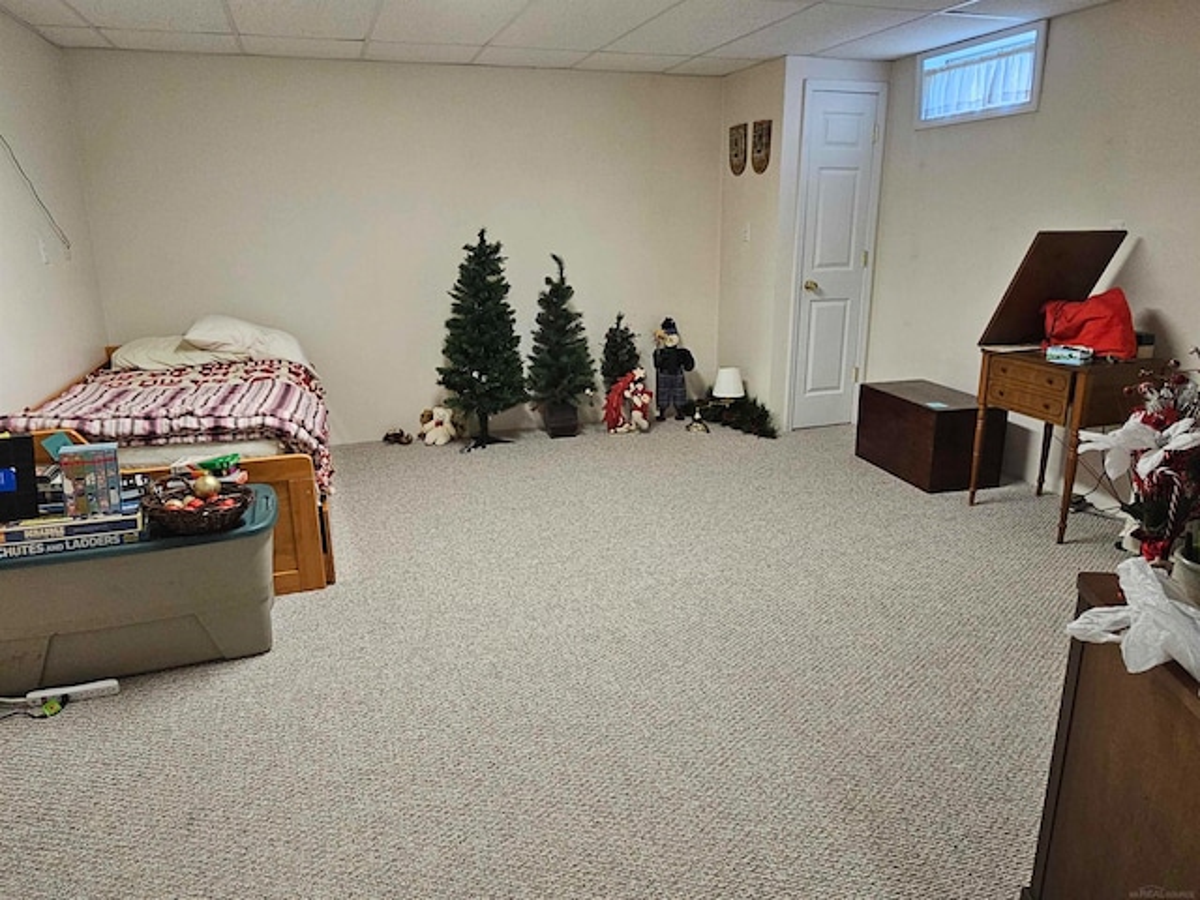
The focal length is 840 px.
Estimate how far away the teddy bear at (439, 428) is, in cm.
511.3
